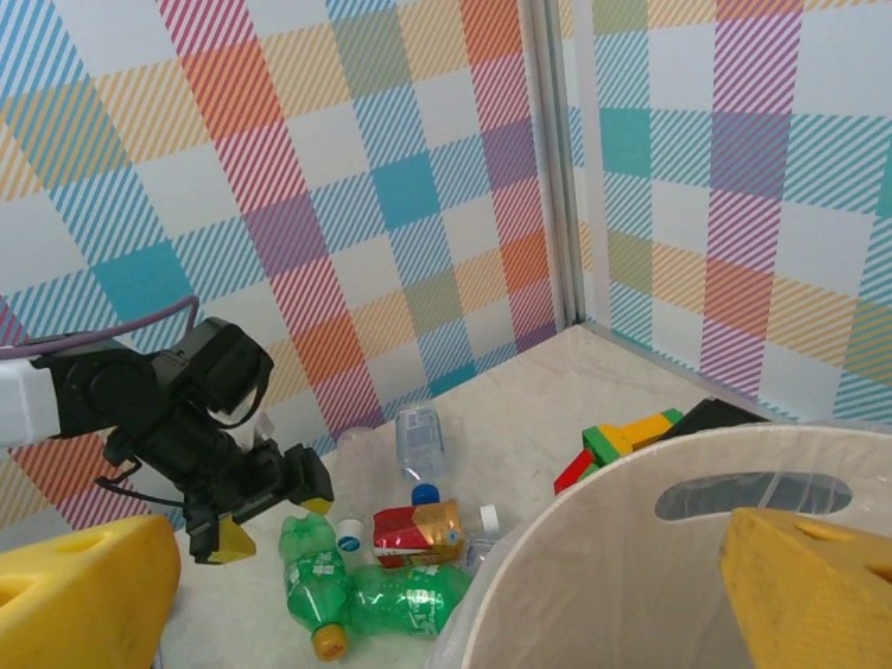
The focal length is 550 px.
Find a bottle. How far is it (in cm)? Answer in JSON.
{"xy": [317, 586], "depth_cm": 52.1}
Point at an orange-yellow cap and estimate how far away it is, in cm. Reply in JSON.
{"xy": [329, 640], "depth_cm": 48.6}
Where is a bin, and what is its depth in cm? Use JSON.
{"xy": [608, 581], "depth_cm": 28.0}
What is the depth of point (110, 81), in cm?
55.3
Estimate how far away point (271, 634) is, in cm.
54.9
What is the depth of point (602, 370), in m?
0.803
